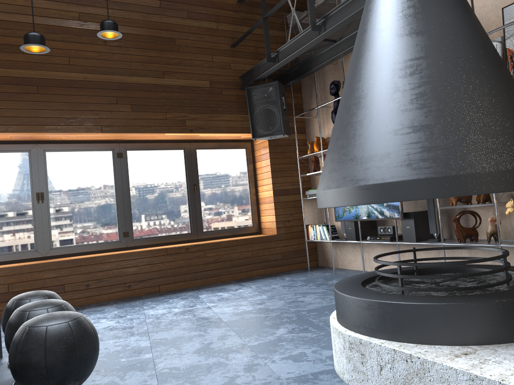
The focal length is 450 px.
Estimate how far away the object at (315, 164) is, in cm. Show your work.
Endpoints: (314, 155), (315, 172)
Physical span ≈ 22.4 cm
Span in the image = √((315 − 314)² + (172 − 155)²) = 17 px
Depth = focal length × physical span / span in the image = 450 × 22.4 / 17 = 592.9 cm
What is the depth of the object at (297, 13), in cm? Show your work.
Endpoints: (285, 17), (303, 12)
Physical span ≈ 24.9 cm
Span in the image = √((303 − 285)² + (17 − 12)²) = 19 px
Depth = focal length × physical span / span in the image = 450 × 24.9 / 19 = 589.7 cm
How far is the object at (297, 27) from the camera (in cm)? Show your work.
Endpoints: (289, 24), (308, 27)
Physical span ≈ 26.5 cm
Span in the image = √((308 − 289)² + (27 − 24)²) = 19 px
Depth = focal length × physical span / span in the image = 450 × 26.5 / 19 = 627.6 cm
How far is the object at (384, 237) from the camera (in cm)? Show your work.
Endpoints: (366, 238), (402, 238)
Physical span ≈ 39.8 cm
Span in the image = 402 − 366 = 36 px
Depth = focal length × physical span / span in the image = 450 × 39.8 / 36 = 497.5 cm
